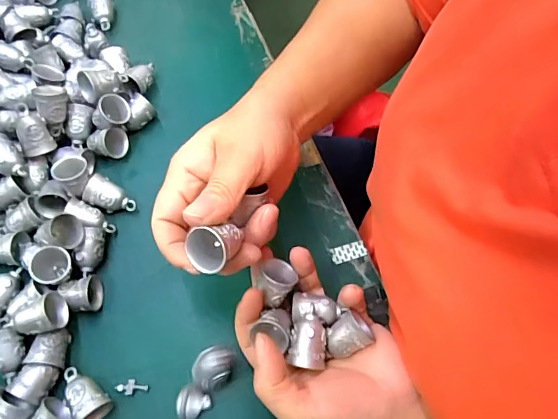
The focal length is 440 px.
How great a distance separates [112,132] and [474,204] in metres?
0.28

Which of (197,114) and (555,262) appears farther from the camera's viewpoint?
(197,114)

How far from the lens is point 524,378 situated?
0.18 m

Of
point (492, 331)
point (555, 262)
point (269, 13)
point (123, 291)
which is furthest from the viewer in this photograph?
point (269, 13)

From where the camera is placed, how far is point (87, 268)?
318 millimetres

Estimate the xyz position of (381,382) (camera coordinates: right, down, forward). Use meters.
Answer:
(0.059, 0.099, 0.253)

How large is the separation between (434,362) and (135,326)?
7.96 inches

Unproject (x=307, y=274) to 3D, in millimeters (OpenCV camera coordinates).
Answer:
(19, 43, 291)

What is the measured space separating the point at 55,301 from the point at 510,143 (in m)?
0.28

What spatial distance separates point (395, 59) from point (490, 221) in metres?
0.18

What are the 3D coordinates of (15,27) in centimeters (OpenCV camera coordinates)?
(-22.5, -15.5, 37.6)

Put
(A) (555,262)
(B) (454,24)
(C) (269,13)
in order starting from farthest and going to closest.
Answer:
(C) (269,13)
(B) (454,24)
(A) (555,262)

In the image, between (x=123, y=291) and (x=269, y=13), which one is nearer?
(x=123, y=291)

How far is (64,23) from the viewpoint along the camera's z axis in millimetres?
400

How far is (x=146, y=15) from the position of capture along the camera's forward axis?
0.44 meters

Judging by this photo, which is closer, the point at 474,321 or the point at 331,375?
the point at 474,321

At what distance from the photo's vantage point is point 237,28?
1.448 feet

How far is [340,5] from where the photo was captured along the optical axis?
1.051 feet

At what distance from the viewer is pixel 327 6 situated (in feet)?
1.07

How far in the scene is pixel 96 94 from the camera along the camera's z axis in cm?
34.9

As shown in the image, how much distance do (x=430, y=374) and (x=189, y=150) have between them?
0.18 metres

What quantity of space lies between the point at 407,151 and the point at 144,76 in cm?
24.6

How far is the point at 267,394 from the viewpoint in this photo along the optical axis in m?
0.24
